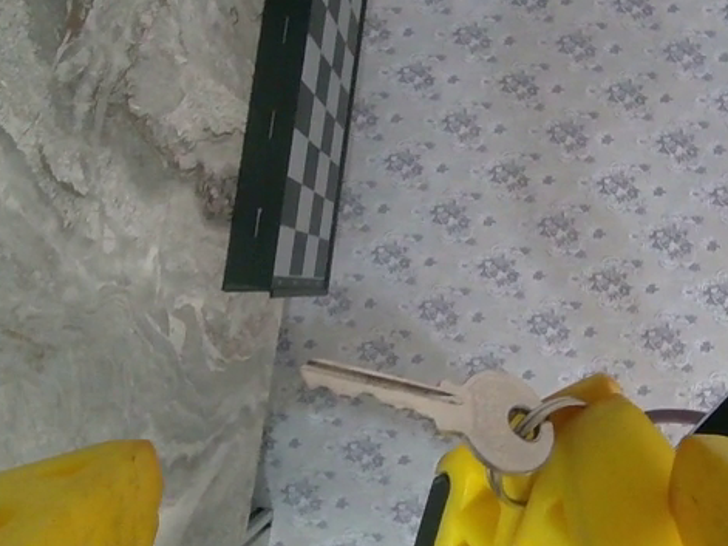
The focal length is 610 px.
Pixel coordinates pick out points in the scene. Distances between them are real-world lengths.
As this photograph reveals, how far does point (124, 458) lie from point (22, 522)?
17 millimetres

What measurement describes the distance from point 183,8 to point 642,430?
37.3cm

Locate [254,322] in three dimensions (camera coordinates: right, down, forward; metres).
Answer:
(-0.101, 0.045, 0.575)

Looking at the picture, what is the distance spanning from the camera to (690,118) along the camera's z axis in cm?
69.0

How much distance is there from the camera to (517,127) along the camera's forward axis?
724mm

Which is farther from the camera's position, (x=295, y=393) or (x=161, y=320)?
(x=295, y=393)

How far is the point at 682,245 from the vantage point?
0.677 m

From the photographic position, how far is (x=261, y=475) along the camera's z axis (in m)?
0.725

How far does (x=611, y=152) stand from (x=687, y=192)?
0.325 ft

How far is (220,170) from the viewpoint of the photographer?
46.2 cm

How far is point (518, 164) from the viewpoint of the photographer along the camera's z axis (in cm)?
71.9

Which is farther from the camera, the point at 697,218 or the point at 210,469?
the point at 697,218

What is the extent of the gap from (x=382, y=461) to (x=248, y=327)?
0.834 ft

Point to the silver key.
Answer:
(422, 393)

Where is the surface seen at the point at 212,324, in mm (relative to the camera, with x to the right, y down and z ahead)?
(-118, 39, 486)

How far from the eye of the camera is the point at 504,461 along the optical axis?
93mm

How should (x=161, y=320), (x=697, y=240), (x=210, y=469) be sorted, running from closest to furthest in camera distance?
(x=161, y=320) < (x=210, y=469) < (x=697, y=240)

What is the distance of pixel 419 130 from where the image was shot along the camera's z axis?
2.440ft
